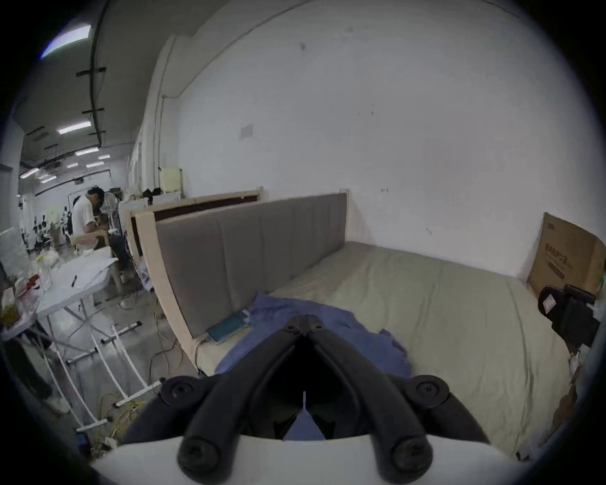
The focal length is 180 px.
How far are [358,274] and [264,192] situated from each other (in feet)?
4.073

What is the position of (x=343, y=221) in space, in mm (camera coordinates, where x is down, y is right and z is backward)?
(-146, 269, -1175)

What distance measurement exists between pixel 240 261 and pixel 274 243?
16.0 centimetres

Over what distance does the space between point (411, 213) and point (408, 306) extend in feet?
2.264

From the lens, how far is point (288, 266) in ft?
2.489

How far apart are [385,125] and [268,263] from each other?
110.4 centimetres

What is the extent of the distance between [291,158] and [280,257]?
3.373 ft

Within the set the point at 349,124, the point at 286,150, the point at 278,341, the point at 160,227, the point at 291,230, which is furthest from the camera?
the point at 286,150

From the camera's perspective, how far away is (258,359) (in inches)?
2.61

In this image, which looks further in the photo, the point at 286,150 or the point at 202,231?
the point at 286,150

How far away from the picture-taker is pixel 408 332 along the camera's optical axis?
1.483 ft

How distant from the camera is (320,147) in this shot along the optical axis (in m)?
1.226

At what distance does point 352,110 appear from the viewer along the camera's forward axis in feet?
3.282

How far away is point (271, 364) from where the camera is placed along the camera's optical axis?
6.4 centimetres

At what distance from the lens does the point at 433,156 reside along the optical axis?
0.828m

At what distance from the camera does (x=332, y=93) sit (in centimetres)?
102.0

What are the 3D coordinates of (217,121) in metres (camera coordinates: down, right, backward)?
(-1.558, -1.094, -1.779)

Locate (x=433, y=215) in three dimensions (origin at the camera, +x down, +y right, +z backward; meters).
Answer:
(-0.179, 0.822, -0.938)

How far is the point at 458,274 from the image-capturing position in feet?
2.450

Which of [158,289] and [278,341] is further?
[158,289]

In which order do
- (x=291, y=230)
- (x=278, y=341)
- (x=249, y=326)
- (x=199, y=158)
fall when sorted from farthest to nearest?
(x=199, y=158), (x=291, y=230), (x=249, y=326), (x=278, y=341)

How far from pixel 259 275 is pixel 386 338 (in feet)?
1.531

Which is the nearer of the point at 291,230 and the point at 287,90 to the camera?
the point at 291,230
